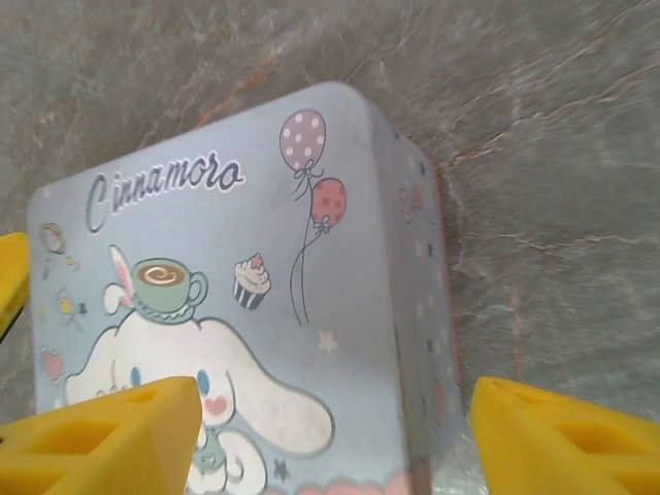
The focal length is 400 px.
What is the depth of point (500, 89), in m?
0.158
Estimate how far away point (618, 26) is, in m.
0.140
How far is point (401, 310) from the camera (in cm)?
10.4
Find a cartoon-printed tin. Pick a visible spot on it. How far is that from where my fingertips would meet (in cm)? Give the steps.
Where the fingertips would meet: at (335, 395), depth ≈ 9.3 cm
Cartoon-printed tin: at (255, 255), depth ≈ 11.9 cm
Forward = object depth - fingertip depth = 11.9 - 9.3 = 2.6 cm
Right of the fingertips ≈ -2.4 cm
Down from the fingertips ≈ -3.2 cm
Distance = √(forward² + right² + down²) = √(2.6² + (-2.4)² + (-3.2)²) = 4.8 cm
